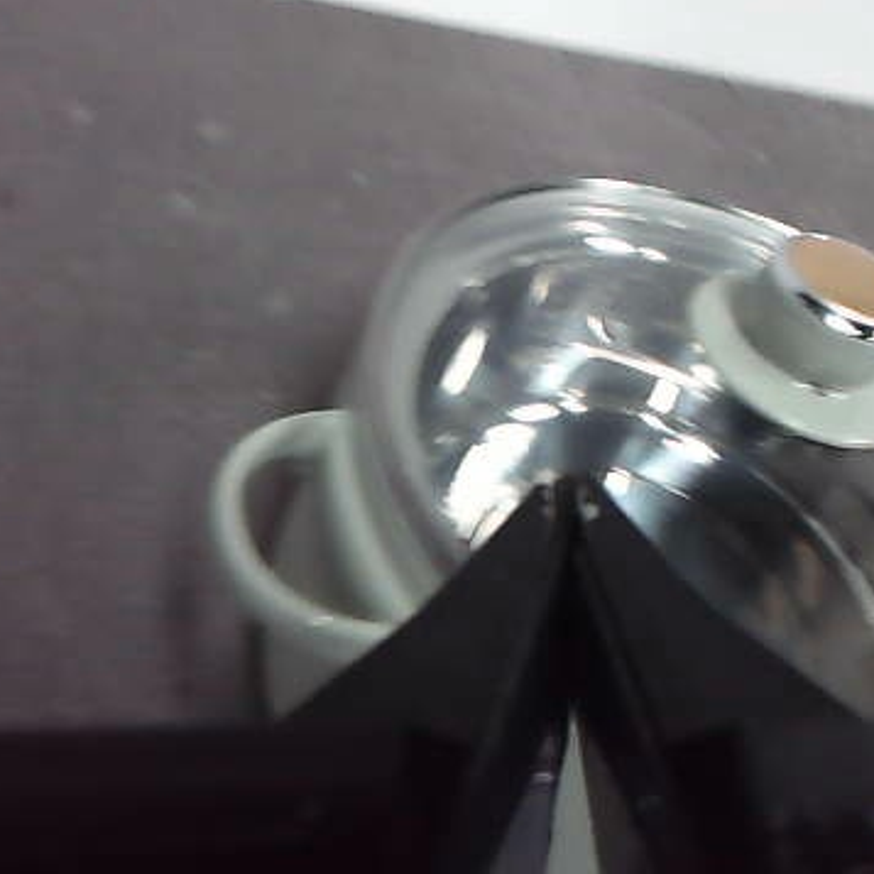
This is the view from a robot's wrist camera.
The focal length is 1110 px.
State whether the lid appears left or right of the gripper.
Right.
Along the approach direction, how far must the gripper still advance to reach the lid in cm?
14.4 cm.
